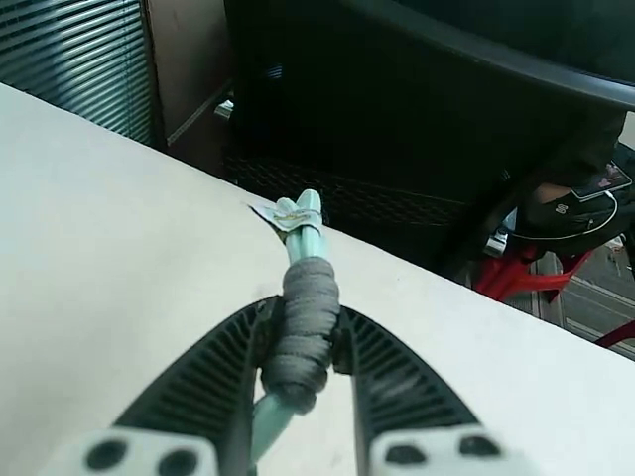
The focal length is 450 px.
[request] Estimate how far from the lens the spot at (194, 308) is. (in centimetres) Digits only.
[reply] 31.9
[request] Estimate how far from the lens the spot at (524, 420) is. (in centimetres) Digits only.
[reply] 33.3
[request] Estimate how far from the lens the spot at (48, 352) is. (in centimetres) Digits only.
[reply] 27.6
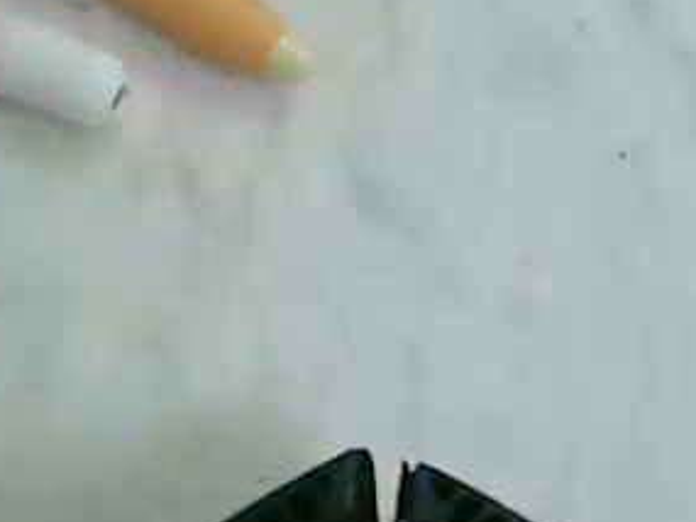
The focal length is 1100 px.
[request] Estimate how far from the lens the spot at (250, 435) is. (in centimetres) Digits only.
[reply] 15.6
[request] Estimate how far from the lens the spot at (621, 513) is. (in centimetres) Digits only.
[reply] 15.1
[request] Estimate how far from the lens the spot at (101, 359) is. (in centimetres) Digits only.
[reply] 15.9
